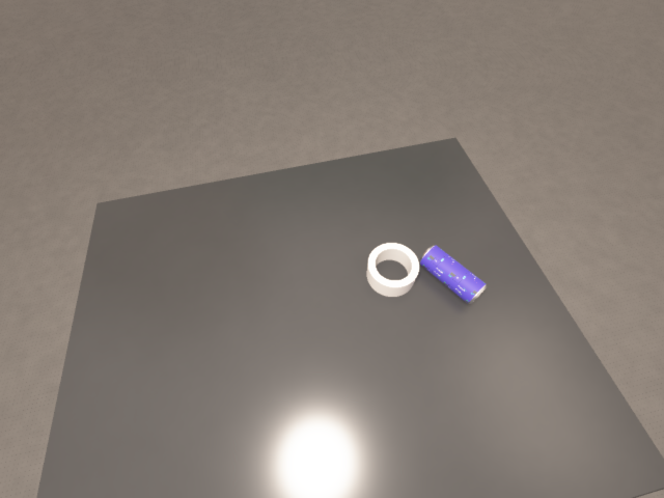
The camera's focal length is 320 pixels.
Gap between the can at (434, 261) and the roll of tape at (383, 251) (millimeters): 11
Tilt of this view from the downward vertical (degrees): 32
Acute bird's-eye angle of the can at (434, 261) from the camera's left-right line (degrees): 48
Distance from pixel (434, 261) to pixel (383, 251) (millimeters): 106
